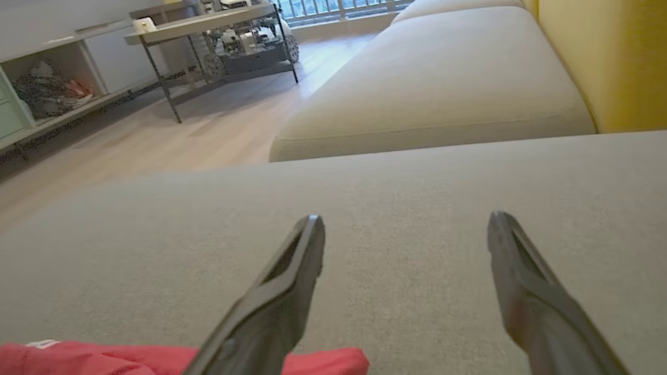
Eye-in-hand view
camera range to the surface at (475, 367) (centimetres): 21.1
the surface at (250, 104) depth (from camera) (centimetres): 238.5
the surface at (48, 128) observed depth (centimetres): 240.1
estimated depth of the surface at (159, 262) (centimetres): 38.7
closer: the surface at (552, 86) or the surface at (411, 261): surface at (411, 261)
